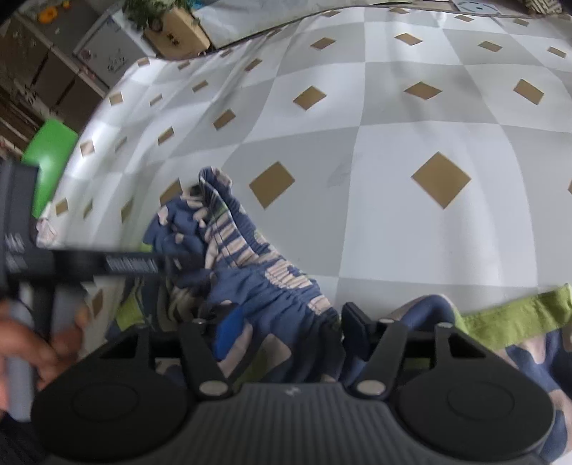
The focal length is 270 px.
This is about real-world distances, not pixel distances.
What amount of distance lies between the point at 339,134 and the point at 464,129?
0.146 m

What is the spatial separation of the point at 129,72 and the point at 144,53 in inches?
34.22

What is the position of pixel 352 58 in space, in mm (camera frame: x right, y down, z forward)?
(105, -328, 371)

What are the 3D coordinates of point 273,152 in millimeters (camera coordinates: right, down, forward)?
(-23, -115, 311)

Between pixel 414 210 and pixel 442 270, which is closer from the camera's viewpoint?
pixel 442 270

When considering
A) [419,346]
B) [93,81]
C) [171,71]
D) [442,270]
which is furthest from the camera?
[93,81]

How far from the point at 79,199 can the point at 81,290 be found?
23.69 inches

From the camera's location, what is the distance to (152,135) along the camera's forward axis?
1.721ft

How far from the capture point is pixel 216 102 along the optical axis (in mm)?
498

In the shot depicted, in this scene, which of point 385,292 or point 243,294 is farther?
point 385,292

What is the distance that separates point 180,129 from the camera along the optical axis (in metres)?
0.497

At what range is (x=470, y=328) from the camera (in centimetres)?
15.4

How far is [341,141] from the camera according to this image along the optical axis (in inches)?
10.90

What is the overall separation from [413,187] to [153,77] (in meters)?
0.908

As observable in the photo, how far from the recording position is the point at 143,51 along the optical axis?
1122 millimetres

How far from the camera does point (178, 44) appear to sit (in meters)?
1.132

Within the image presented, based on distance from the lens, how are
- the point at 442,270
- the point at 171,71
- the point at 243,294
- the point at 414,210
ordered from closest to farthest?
the point at 243,294 → the point at 442,270 → the point at 414,210 → the point at 171,71

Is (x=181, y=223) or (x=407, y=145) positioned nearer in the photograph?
(x=407, y=145)

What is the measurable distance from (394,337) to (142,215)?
417 mm

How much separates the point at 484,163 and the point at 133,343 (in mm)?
287

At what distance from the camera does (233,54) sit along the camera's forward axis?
608 millimetres

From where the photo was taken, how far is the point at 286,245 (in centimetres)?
24.4

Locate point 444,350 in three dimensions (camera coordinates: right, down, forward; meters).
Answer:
(0.047, 0.032, 0.069)
